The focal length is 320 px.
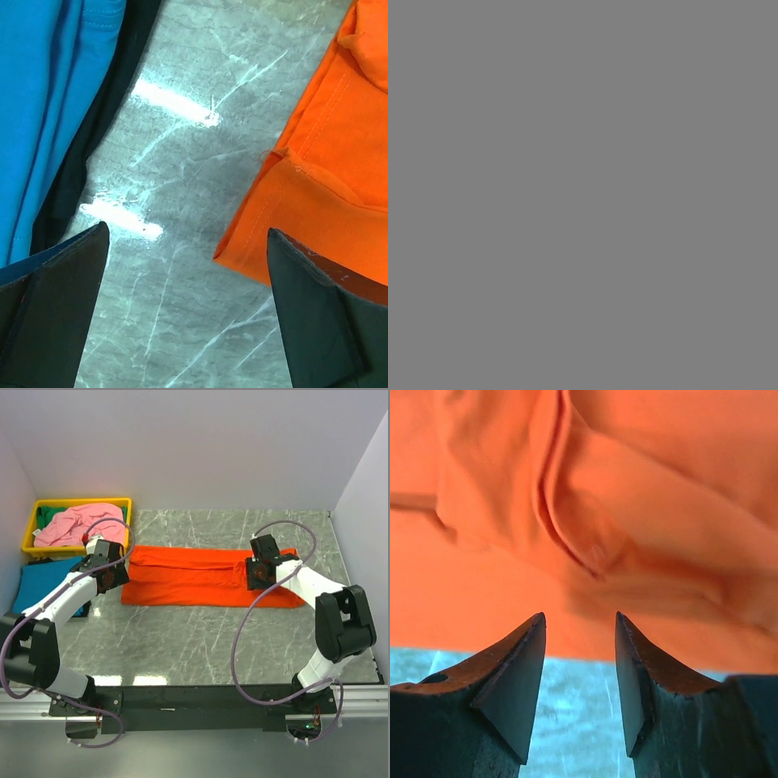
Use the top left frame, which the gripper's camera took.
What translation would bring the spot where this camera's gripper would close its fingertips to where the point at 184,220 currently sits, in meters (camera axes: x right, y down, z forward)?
(-0.003, 0.001, 0.084)

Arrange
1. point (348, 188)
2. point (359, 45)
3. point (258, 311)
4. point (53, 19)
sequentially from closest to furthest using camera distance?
point (53, 19), point (359, 45), point (348, 188), point (258, 311)

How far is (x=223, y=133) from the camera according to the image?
223 millimetres

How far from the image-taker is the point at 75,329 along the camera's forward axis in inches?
4.43

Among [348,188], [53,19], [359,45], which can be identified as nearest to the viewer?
[53,19]

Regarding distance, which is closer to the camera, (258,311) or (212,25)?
(212,25)

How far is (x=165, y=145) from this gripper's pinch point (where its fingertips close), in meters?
0.094

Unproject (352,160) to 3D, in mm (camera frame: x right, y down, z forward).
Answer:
(113, -23, 221)

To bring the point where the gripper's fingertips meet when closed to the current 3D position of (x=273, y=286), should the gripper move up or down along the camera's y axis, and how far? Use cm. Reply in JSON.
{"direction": "down", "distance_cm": 2.1}

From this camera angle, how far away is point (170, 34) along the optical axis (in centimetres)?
21.3

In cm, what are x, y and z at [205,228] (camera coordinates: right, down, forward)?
(0.9, 2.5, 23.4)

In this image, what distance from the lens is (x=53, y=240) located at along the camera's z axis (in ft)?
0.734

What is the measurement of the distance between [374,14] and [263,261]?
0.178 meters

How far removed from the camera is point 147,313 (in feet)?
0.807

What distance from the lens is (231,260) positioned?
217 millimetres

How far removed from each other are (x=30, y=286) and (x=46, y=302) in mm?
11

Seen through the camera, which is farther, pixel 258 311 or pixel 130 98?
pixel 258 311

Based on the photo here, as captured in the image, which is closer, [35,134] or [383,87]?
[35,134]

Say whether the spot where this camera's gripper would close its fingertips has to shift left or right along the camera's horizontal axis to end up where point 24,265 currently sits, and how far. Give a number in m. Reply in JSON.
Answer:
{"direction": "left", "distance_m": 0.048}

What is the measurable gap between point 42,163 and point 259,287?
174 millimetres

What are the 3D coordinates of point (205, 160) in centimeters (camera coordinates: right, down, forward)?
(0.8, -2.3, 22.6)

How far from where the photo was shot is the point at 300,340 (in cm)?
9.9

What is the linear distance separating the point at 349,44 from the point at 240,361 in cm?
24.2

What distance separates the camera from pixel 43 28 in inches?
6.51

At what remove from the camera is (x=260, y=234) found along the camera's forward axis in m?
0.213

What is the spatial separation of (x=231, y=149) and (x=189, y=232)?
67 millimetres

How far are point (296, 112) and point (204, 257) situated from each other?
0.404 feet
